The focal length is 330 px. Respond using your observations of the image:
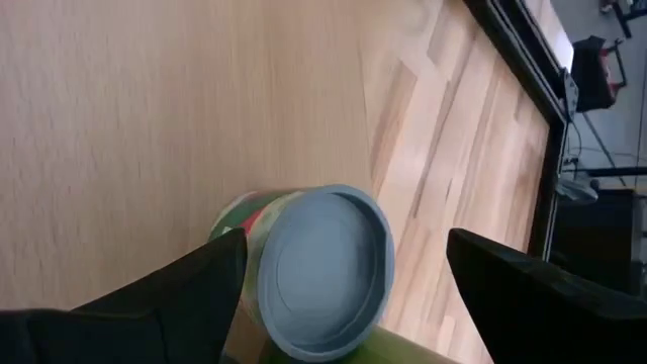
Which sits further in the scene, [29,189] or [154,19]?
[154,19]

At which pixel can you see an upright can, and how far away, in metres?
[322,271], 0.133 metres

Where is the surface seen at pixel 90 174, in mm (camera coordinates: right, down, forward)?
(-90, -4, 125)

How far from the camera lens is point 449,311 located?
1.116ft

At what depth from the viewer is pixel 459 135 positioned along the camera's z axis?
1.176 ft

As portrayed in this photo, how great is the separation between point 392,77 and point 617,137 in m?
4.054

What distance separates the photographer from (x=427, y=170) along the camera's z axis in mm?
323

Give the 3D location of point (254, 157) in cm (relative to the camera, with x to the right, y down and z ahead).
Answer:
(-3.4, -1.4, 16.6)

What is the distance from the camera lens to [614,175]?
260.5 cm

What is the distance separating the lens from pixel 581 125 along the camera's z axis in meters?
2.681

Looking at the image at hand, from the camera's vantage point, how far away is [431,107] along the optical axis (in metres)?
0.330

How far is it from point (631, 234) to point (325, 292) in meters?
2.444

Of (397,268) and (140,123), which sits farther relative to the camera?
(397,268)

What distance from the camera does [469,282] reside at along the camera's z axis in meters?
0.094

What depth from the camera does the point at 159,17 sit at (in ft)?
0.467

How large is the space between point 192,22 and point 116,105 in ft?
0.172

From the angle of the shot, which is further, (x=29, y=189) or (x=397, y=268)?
(x=397, y=268)

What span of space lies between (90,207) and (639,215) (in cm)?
269.2
